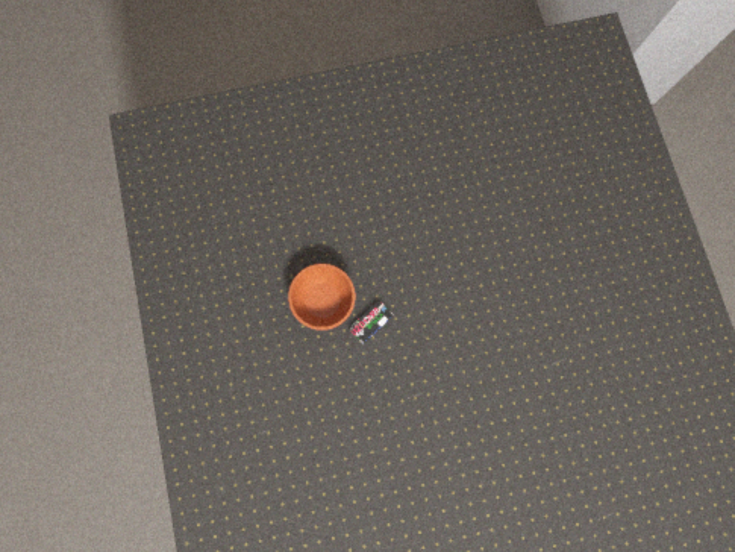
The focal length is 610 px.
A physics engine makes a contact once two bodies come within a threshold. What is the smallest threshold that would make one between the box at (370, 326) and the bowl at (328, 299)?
Around 0.9 inches
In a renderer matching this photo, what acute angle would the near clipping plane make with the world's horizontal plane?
Around 12 degrees
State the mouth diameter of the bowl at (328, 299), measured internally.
Around 4.1 inches
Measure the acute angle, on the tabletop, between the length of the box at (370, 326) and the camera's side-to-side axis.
Around 44 degrees
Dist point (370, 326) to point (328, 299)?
Around 3.5 inches
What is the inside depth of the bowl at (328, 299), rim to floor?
Around 1.7 inches
